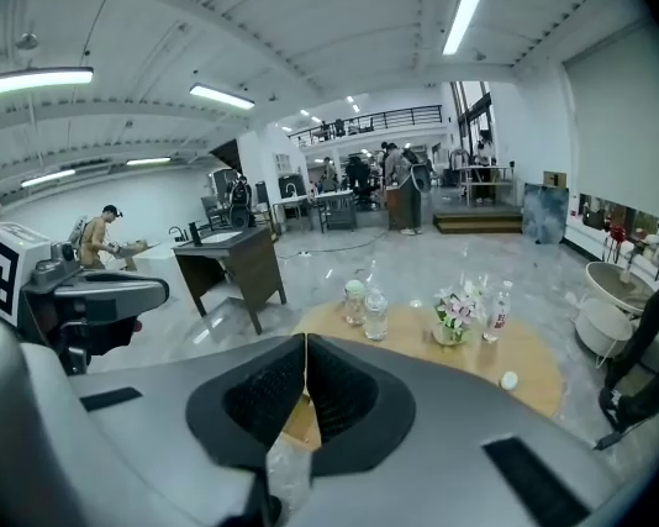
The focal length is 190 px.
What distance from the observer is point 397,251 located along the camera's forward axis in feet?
8.199

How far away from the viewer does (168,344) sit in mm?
1259

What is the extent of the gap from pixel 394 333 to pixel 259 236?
1.119 metres

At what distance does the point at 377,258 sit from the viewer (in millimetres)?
2400

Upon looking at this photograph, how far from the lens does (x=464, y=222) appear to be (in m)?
2.783

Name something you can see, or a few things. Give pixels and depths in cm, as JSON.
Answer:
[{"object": "table", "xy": [455, 352], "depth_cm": 56.7}]

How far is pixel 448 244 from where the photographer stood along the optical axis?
2.438 metres

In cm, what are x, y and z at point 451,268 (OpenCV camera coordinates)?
(132.5, 7.2, 189.0)

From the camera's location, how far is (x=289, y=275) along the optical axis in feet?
7.479

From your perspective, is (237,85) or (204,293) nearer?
(204,293)

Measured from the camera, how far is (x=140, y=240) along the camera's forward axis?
11.449 feet

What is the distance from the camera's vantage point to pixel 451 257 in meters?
2.117

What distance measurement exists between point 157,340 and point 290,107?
14.764 ft

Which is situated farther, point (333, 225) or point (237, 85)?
point (333, 225)

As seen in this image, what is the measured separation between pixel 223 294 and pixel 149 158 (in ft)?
14.232

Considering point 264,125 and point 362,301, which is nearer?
point 362,301

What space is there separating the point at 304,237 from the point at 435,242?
7.740ft

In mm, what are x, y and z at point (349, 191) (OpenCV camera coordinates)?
(408, -1363, 3426)
